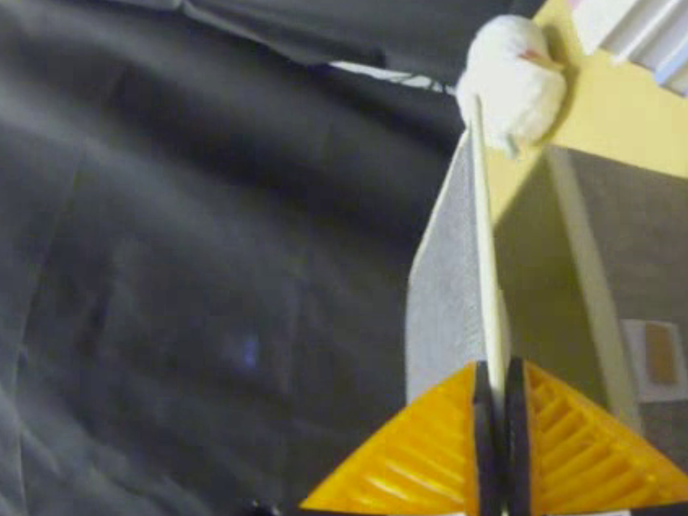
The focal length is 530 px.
Estimate the distance that separates the point at (524, 121) and the point at (246, 127). (Unit: millimetres) Answer in JSON.
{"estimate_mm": 462}
In this picture, how far from the camera is the point at (282, 298) in millimetres? Answer in JSON.
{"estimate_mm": 744}
Is it the case that the point at (155, 345) lies farther from the camera than the point at (566, 122)? Answer in JSON.
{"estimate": true}
